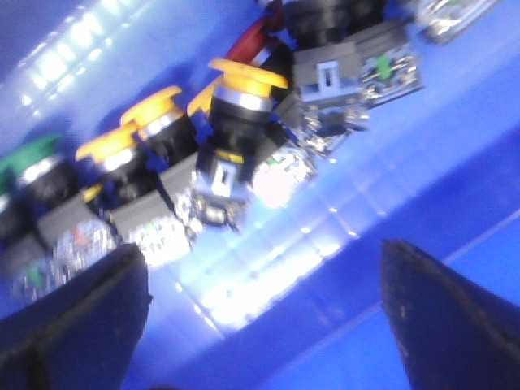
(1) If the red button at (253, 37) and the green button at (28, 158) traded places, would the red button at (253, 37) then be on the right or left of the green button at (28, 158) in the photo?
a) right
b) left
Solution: b
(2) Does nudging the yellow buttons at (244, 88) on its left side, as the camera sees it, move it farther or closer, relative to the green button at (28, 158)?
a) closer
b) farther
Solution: b
